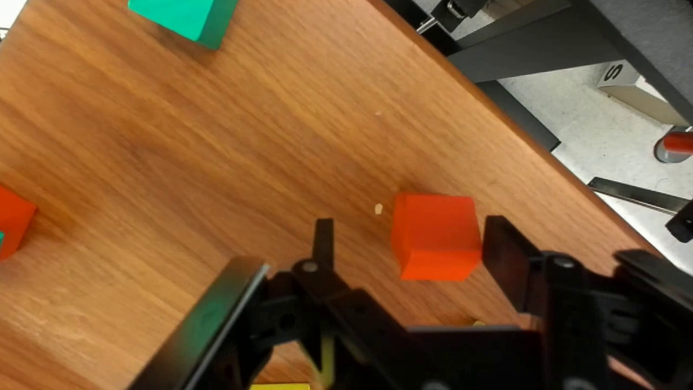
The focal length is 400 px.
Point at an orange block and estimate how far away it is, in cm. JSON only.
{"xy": [436, 237], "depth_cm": 16.9}
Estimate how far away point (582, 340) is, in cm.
8.3
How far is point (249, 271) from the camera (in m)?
0.114
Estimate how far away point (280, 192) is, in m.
0.204
